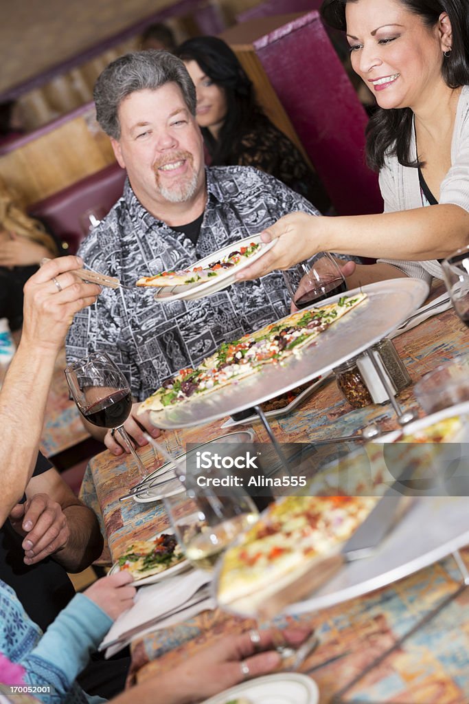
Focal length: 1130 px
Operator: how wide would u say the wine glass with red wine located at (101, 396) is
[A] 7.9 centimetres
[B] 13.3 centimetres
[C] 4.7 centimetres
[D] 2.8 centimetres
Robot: A
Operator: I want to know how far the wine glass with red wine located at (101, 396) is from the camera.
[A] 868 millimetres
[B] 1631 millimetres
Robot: B
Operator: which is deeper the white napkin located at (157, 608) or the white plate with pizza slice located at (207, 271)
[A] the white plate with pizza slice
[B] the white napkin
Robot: A
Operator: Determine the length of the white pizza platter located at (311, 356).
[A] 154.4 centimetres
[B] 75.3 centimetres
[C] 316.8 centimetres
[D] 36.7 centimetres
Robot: D
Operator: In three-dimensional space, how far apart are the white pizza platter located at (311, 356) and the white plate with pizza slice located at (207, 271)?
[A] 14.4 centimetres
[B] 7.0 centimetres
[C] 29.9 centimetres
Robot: C
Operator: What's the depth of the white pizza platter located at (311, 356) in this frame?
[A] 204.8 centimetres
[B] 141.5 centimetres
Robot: B
